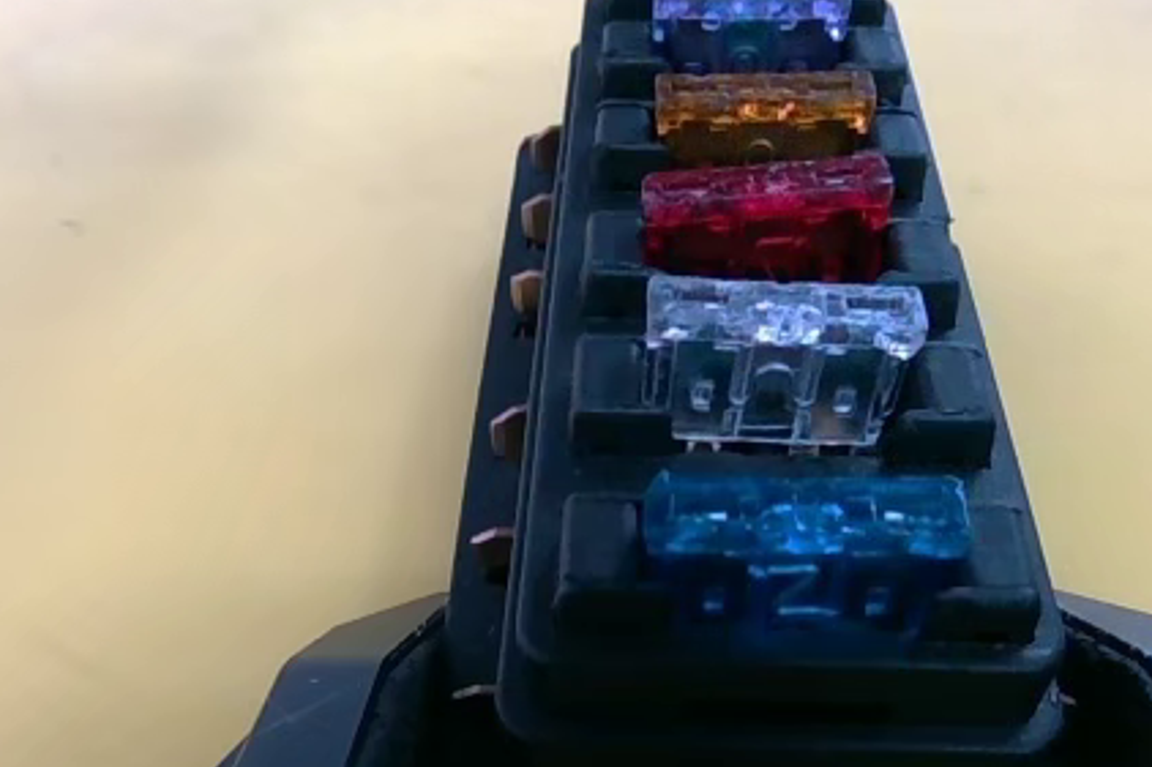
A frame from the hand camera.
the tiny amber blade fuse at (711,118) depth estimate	0.108 meters
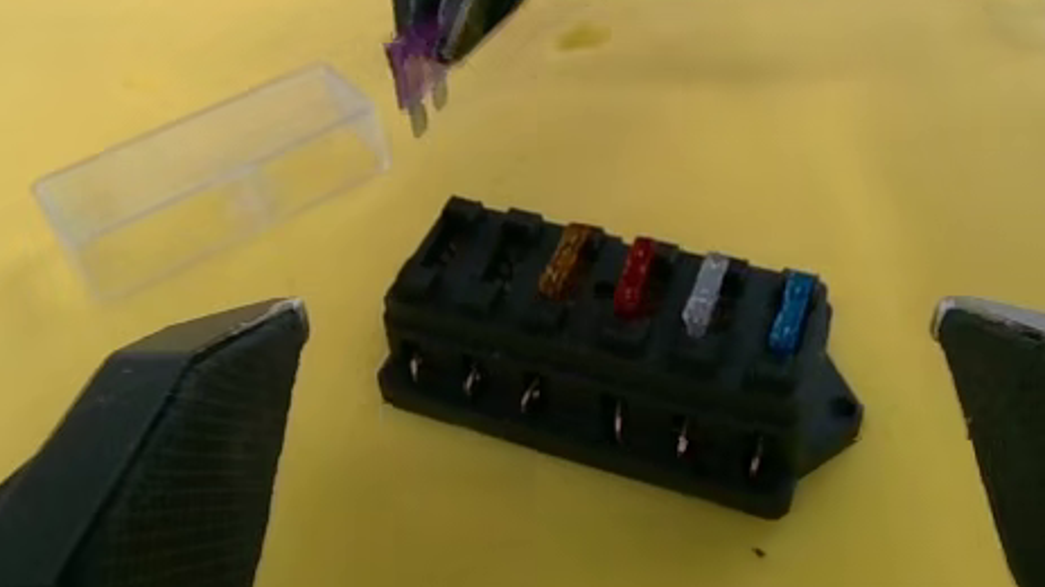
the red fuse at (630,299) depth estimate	0.187 meters
